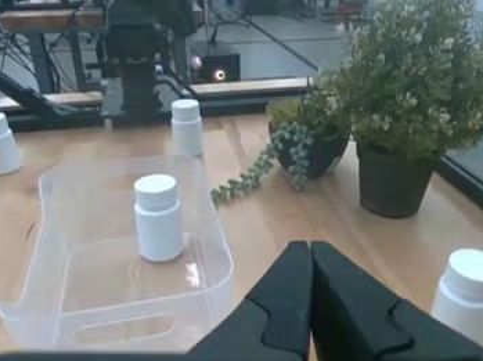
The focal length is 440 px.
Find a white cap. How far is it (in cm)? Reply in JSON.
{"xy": [474, 277], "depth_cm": 28.6}
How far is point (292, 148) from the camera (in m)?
0.510
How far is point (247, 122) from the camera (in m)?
0.727
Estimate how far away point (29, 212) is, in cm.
48.0
